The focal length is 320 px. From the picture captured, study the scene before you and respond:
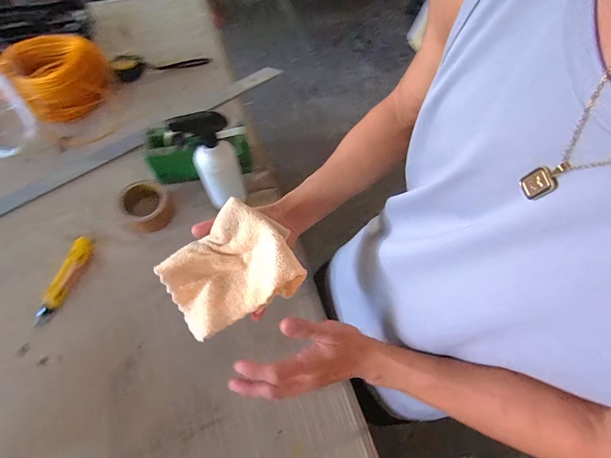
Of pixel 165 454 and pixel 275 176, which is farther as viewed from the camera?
pixel 275 176

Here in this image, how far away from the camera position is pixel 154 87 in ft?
2.675

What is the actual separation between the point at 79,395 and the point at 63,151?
52.4 cm

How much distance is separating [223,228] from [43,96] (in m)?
0.674

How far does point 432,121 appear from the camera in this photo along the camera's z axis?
24.9cm

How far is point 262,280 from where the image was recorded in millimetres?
349

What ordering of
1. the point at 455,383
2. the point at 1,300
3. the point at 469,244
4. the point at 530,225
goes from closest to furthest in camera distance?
the point at 530,225, the point at 469,244, the point at 455,383, the point at 1,300

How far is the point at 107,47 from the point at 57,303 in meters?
0.664

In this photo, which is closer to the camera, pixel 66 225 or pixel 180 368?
pixel 180 368

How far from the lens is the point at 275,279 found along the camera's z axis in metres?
0.337

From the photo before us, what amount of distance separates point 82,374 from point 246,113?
0.666 meters

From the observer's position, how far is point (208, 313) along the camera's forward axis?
339 millimetres

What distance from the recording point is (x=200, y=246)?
0.374 m

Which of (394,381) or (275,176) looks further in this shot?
(275,176)

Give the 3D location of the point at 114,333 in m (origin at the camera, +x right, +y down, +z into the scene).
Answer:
(-0.334, 0.183, 0.561)

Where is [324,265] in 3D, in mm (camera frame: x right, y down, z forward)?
(48, 96, 833)

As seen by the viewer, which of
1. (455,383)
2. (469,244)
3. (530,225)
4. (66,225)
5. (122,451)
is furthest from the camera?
(66,225)

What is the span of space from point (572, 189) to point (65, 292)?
2.376ft

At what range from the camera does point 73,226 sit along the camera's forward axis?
2.126 feet

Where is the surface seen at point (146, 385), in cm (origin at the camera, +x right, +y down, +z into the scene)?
(-26.4, 26.1, 53.3)

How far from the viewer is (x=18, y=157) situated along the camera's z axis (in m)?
0.700

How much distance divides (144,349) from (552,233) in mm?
597

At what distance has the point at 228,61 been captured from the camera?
880mm
